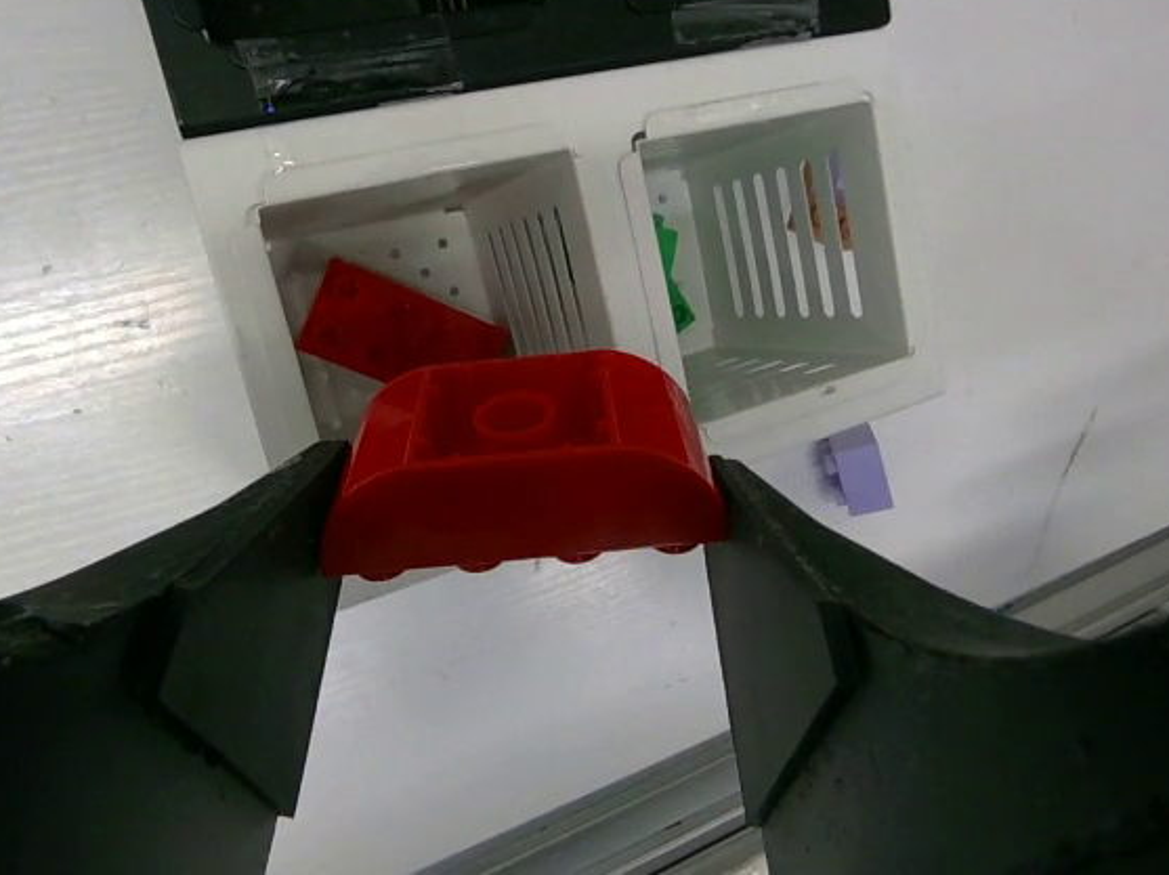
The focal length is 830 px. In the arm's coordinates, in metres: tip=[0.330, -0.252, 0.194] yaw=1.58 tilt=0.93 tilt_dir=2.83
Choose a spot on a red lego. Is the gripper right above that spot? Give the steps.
Red lego: at (567, 456)
Where the gripper would land: (526, 471)
Gap right in the image ≈ -0.005 m (measured in the arm's xy plane; from this camera angle, the point appears right of the landing spot)
Gap up in the image ≈ 0.006 m
Image right, in the arm's axes = (cos(yaw), sin(yaw)) = (cos(1.58), sin(1.58)) = (-0.009, 1.000)
Image up, in the arm's axes = (-sin(yaw), cos(yaw)) = (-1.000, -0.009)
Move = gap right × image right + gap up × image up = -0.005 × (-0.009, 1.000) + 0.006 × (-1.000, -0.009) = (-0.006, -0.005) m
Target = tip + move = (0.330, -0.252) + (-0.006, -0.005) = (0.324, -0.257) m
Length of the move = √((-0.006)² + (-0.005)²) = 0.008 m
Lined up (within 0.02 m)? 0.008 < 0.02, so yes
